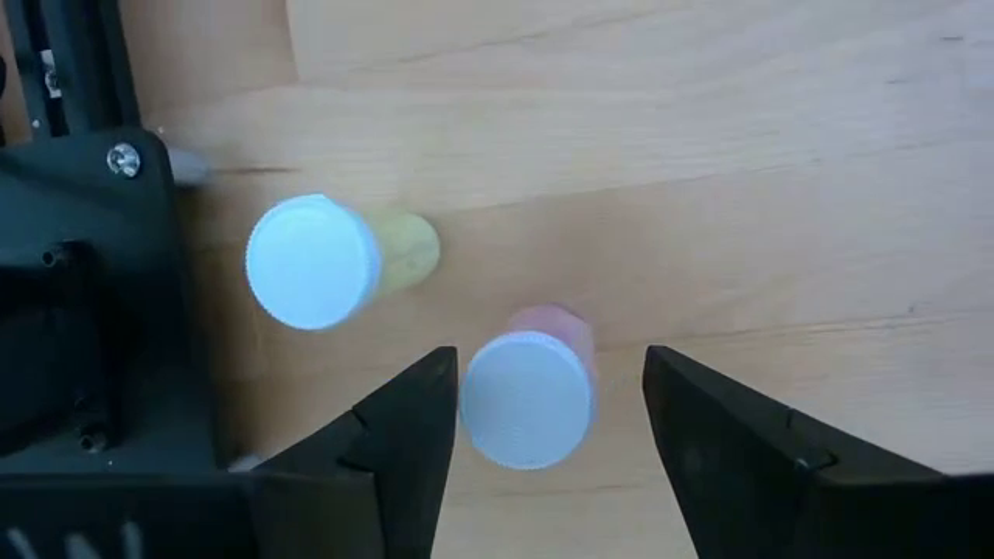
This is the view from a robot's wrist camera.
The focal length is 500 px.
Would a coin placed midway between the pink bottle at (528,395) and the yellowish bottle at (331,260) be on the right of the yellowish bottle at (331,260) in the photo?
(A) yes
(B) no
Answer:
(A)
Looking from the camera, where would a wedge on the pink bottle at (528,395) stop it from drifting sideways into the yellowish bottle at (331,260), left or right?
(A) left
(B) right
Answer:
(A)
